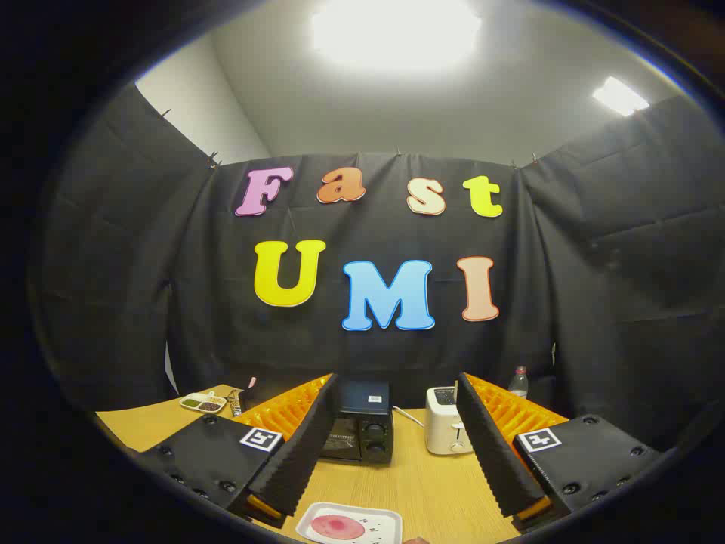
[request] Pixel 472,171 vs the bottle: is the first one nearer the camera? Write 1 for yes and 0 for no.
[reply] 0
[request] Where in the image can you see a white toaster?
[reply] 446,431
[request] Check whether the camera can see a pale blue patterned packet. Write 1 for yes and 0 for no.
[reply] 0
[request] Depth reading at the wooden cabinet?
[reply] no wooden cabinet in this image
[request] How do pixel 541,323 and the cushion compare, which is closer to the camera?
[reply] not in this picture
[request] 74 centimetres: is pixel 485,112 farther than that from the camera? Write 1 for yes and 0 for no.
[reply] 1
